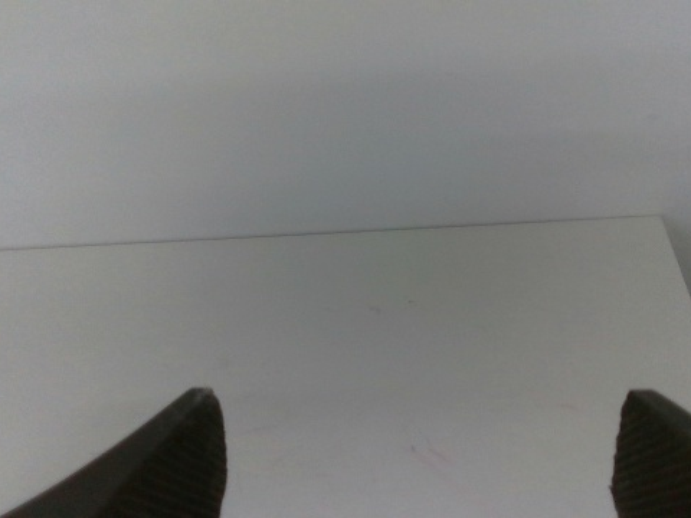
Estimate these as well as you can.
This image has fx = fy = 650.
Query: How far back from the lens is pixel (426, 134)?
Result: 54 cm.
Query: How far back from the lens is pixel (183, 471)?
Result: 10 cm.
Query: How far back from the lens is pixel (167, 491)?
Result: 9 cm.
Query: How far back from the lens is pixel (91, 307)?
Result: 61 cm.
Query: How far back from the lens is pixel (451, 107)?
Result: 52 cm.
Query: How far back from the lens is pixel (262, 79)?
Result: 51 cm.
